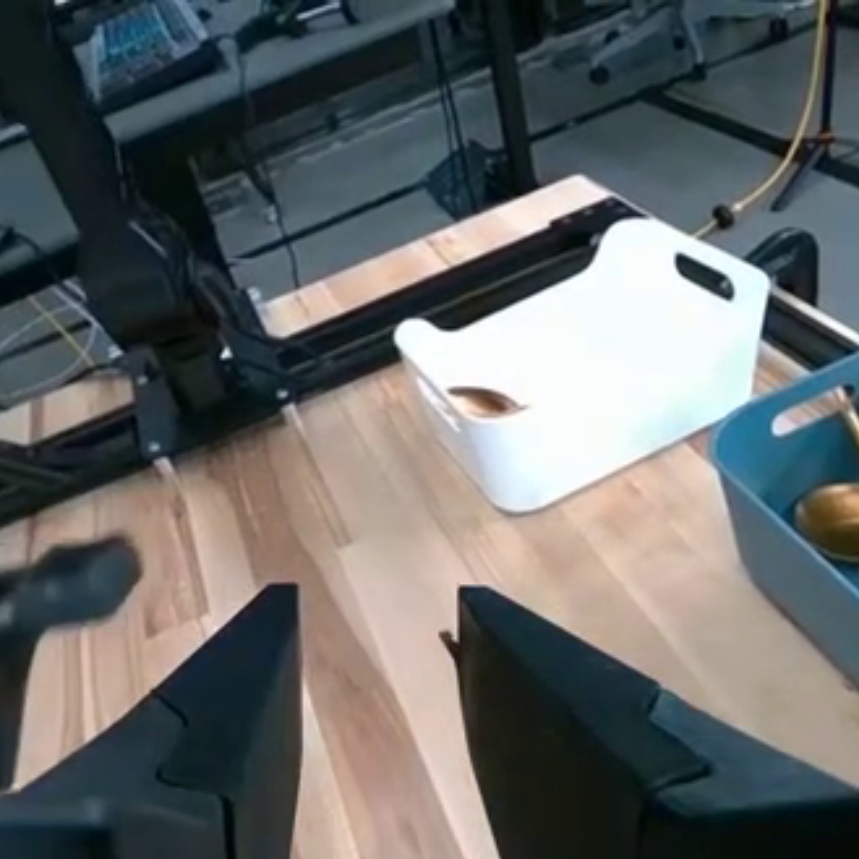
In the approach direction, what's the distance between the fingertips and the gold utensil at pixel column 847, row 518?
Roughly 28.1 cm ahead of the tips.

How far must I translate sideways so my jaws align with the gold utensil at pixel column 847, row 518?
About 25.2 cm right, I think.

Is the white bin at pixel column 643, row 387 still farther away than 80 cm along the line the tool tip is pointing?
No

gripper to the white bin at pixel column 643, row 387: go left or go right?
It's right for the white bin at pixel column 643, row 387.

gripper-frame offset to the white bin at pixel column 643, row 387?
You'd move 17.8 cm right, 7.0 cm down and 37.0 cm forward.

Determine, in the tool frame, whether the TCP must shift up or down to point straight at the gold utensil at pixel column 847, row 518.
You'd move down.

